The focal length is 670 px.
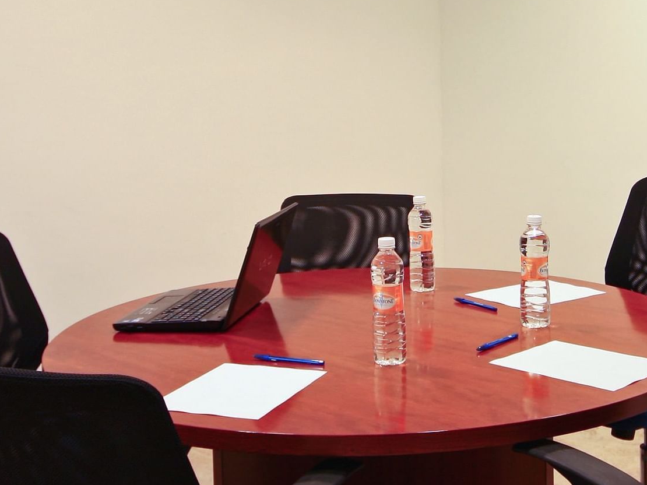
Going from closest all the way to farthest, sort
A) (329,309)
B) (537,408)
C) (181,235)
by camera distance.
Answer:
(537,408)
(329,309)
(181,235)

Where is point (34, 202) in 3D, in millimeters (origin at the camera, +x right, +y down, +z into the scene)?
(-1178, -163, 2751)

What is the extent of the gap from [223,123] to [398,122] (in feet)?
3.84

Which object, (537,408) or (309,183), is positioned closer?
(537,408)

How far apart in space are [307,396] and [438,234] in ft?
10.4

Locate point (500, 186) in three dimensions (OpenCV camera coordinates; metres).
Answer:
(1.02, -0.32, 3.82)

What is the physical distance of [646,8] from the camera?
9.86ft

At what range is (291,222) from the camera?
1901mm

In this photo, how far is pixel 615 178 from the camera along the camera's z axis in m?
3.23

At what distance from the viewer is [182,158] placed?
3.11 meters

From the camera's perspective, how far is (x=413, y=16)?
3.94 m

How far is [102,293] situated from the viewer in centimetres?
295

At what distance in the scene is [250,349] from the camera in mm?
1412

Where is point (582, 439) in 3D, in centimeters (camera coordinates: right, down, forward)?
(111, 84, 287)

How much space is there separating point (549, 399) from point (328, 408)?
35 cm

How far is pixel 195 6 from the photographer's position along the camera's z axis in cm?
309

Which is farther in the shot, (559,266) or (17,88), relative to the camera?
(559,266)

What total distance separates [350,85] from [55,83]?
1.58 m

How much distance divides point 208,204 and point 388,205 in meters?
0.99

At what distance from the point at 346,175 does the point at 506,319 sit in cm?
226

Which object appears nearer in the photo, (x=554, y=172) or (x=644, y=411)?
(x=644, y=411)

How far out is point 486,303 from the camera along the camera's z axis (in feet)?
5.59

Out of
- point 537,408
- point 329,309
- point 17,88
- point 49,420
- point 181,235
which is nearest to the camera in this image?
point 49,420
